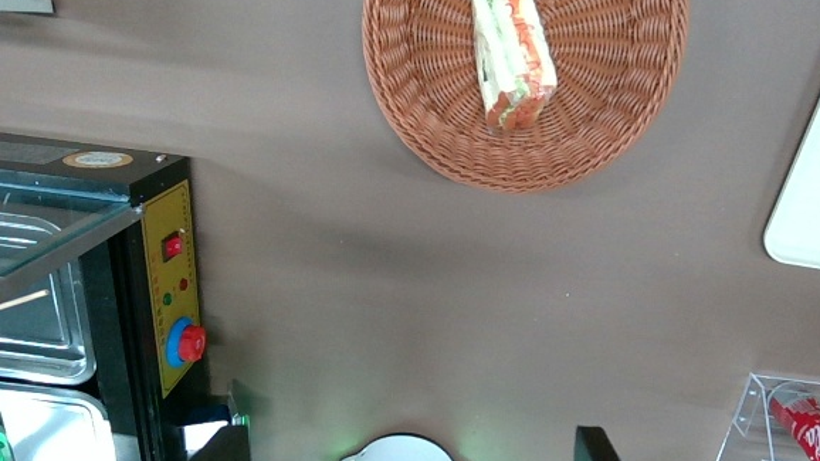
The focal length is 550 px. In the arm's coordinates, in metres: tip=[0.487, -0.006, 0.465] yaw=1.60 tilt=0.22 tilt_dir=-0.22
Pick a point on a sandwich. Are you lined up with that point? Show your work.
Sandwich: at (515, 70)
Where the gripper would land: (466, 151)
Error right in the picture ≈ 0.045 m
Error up in the picture ≈ 0.083 m
Picture right, in the arm's axes = (cos(yaw), sin(yaw)) = (cos(1.60), sin(1.60)) = (-0.029, 1.000)
Picture up, in the arm's axes = (-sin(yaw), cos(yaw)) = (-1.000, -0.029)
Move = error right * picture right + error up * picture up = 0.045 * (-0.029, 1.000) + 0.083 * (-1.000, -0.029) = (-0.084, 0.043) m
New position = tip + move = (0.487, -0.006) + (-0.084, 0.043) = (0.403, 0.037) m
Length of the move = sqrt((-0.084)^2 + 0.043^2) = 0.094 m
Lined up (within 0.02 m)? 0.094 >= 0.02, so no
